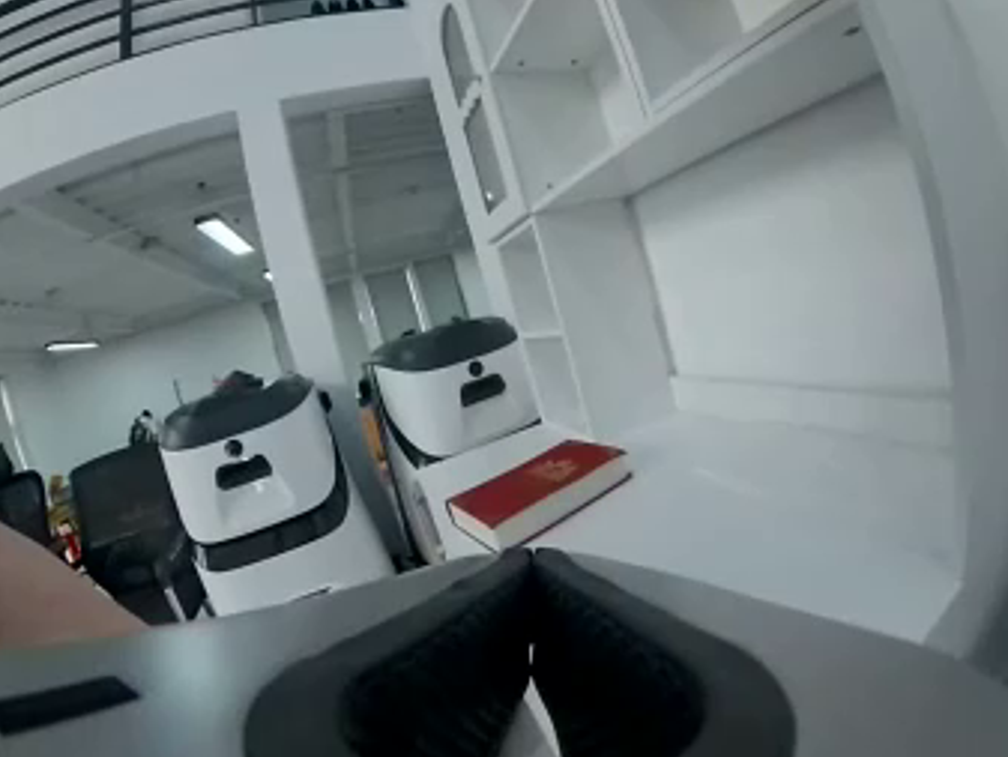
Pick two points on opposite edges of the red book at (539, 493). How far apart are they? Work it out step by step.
Physical span ≈ 28.1 cm
Edge pixels: (465, 530), (623, 452)
Apparent span = √((623 − 465)² + (530 − 452)²) = 176 px
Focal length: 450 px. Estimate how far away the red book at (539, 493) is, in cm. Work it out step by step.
Depth = focal length × physical span ÷ apparent span = 450 × 28.1 ÷ 176 = 71.8 cm
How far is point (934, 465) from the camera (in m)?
0.45
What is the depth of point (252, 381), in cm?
130.0
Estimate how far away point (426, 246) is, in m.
5.21
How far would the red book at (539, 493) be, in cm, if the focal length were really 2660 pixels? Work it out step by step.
Depth = focal length × physical span ÷ apparent span = 2660 × 28.1 ÷ 176 = 424.7 cm
